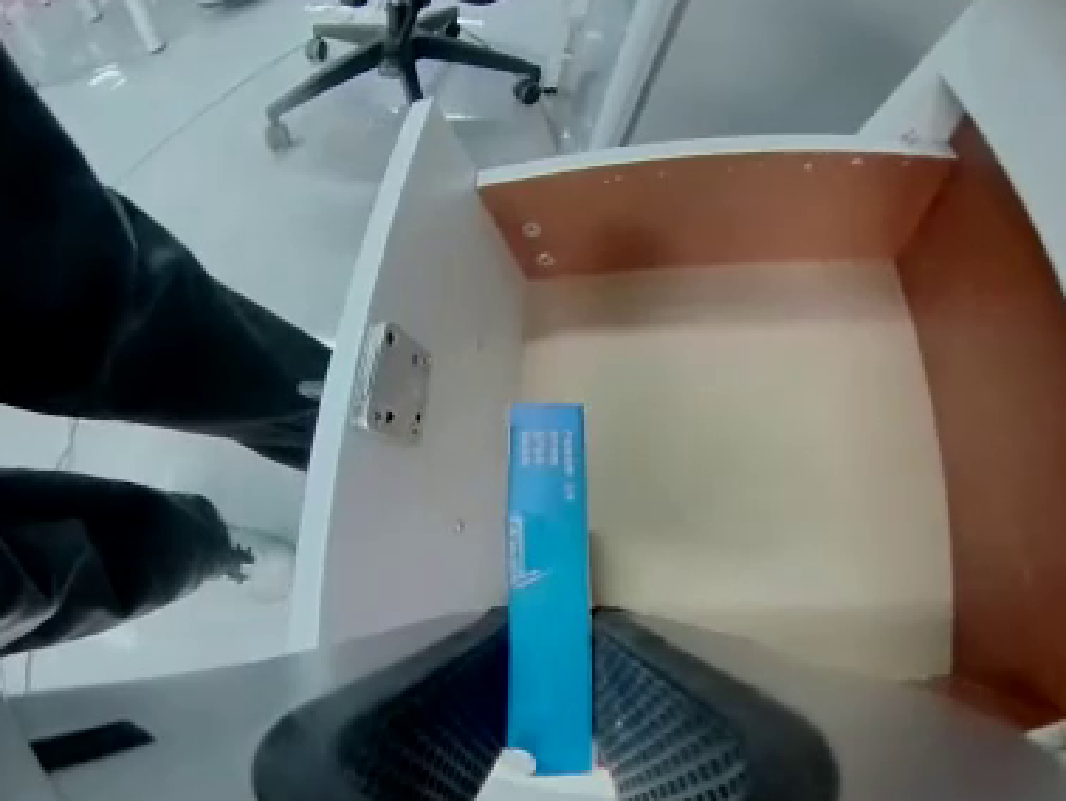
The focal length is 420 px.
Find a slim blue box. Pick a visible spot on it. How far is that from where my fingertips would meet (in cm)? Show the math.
Where the fingertips would meet: pixel (538, 590), depth ≈ 10.7 cm
Slim blue box: pixel (542, 720), depth ≈ 9.1 cm
Ahead = object depth - fingertip depth = 9.1 - 10.7 = -1.6 cm
Right of the fingertips ≈ 0.1 cm
Down from the fingertips ≈ 3.0 cm
Total distance = √(ahead² + right² + down²) = √((-1.6)² + 0.1² + 3.0²) = 3.4 cm
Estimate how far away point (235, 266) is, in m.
0.760
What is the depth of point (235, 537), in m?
0.531
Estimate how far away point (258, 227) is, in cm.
79.1
